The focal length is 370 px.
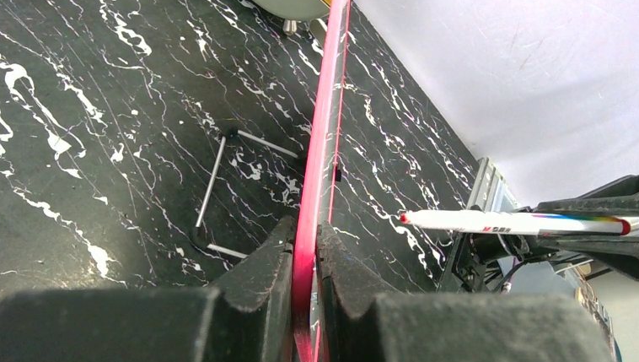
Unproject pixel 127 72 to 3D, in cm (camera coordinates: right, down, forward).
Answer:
(-20.5, -11.5, 38.2)

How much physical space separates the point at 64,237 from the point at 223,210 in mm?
146

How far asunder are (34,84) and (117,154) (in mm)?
92

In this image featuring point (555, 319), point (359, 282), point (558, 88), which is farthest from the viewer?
point (558, 88)

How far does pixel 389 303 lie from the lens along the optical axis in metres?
0.035

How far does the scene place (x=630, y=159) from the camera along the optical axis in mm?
743

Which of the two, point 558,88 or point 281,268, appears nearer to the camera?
point 281,268

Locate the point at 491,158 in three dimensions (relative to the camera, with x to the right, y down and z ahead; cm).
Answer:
(41.0, -5.5, 87.9)

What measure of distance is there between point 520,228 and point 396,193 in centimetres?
43.4

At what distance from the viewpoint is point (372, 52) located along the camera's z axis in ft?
2.465

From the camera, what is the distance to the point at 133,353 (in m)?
0.030

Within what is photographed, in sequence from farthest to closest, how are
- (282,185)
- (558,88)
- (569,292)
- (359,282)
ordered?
(569,292) > (558,88) > (282,185) > (359,282)

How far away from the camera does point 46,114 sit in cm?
31.6

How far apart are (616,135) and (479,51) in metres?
0.315

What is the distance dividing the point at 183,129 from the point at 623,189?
1.247 ft

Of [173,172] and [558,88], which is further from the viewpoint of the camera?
[558,88]

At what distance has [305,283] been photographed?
0.107 meters

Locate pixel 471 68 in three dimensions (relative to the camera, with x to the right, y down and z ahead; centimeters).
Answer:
(32.5, -24.0, 78.4)

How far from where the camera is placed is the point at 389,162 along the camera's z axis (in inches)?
24.74

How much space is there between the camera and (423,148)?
0.725 m

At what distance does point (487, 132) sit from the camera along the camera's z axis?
2.772 ft

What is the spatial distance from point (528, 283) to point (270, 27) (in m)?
0.692

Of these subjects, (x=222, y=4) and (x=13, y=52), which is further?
(x=222, y=4)
